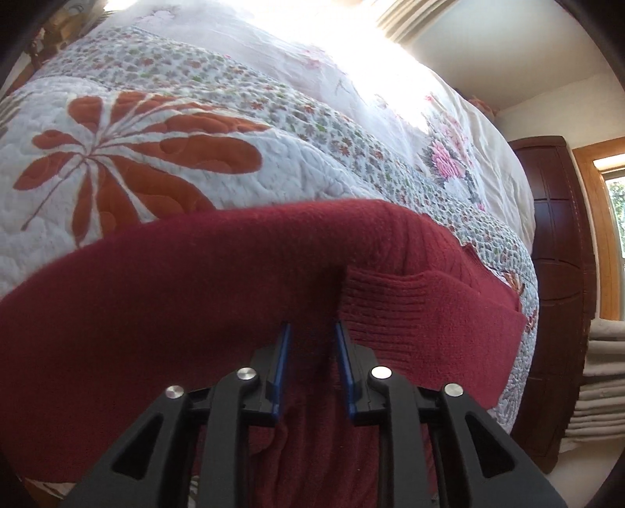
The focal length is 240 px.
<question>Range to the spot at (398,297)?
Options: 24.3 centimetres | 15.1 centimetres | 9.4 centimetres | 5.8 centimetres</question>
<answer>15.1 centimetres</answer>
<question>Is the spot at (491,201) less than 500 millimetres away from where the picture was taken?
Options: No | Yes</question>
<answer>No</answer>
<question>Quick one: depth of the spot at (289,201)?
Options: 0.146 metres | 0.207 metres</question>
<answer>0.146 metres</answer>
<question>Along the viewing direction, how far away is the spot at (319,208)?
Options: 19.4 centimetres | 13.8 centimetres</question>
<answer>13.8 centimetres</answer>
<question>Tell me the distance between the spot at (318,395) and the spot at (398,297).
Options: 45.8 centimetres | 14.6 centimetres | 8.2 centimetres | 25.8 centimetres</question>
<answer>8.2 centimetres</answer>
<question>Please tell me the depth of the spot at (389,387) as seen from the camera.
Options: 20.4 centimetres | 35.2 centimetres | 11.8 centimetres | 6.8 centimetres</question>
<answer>6.8 centimetres</answer>
